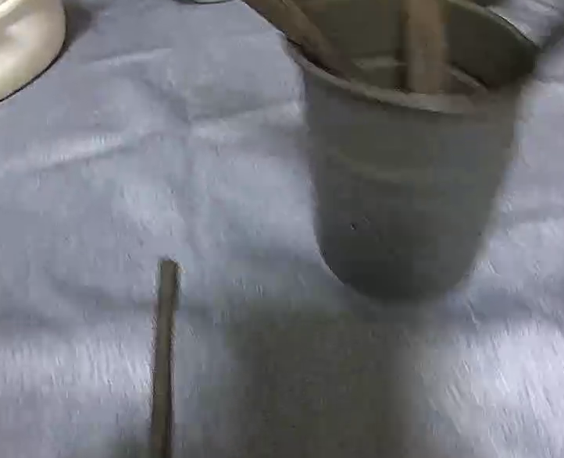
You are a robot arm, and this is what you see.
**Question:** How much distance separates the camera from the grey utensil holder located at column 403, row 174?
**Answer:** That's 0.140 metres.

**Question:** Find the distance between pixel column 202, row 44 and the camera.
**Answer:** About 0.356 metres.

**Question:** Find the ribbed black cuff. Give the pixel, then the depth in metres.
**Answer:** I can't tell, because I don't see any ribbed black cuff.

